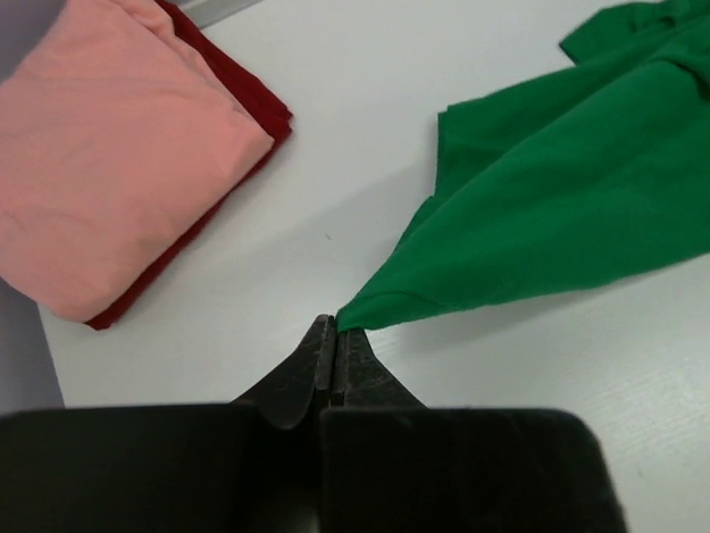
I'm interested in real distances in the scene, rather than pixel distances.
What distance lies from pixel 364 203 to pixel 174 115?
0.17m

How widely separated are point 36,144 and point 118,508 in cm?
43.5

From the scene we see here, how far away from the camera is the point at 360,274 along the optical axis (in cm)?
37.5

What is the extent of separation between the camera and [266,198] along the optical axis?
39.8cm

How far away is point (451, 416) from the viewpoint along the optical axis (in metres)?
0.03

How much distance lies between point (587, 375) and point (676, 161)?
0.18 meters

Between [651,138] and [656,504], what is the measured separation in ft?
0.89

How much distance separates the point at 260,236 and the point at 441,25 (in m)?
0.25

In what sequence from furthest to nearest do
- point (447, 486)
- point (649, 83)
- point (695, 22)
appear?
point (695, 22) > point (649, 83) > point (447, 486)

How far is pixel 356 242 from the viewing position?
0.38 m

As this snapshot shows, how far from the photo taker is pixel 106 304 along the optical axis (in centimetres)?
35.2

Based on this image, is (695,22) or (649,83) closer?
(649,83)

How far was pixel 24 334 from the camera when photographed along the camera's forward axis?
425 millimetres

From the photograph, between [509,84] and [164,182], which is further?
[509,84]

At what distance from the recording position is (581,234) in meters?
0.31

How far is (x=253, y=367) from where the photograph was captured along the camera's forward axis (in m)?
0.38

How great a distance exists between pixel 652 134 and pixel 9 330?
574mm

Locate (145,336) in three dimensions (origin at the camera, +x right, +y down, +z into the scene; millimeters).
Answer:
(-187, 63, 397)

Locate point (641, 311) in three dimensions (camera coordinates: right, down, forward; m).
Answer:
(0.221, 0.035, 0.337)

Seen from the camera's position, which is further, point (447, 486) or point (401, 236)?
point (401, 236)

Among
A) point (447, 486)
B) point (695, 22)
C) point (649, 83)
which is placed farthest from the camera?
point (695, 22)

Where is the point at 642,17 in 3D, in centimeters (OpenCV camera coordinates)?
(24.0, -20.8, 36.8)

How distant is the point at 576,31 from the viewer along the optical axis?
37.7 cm
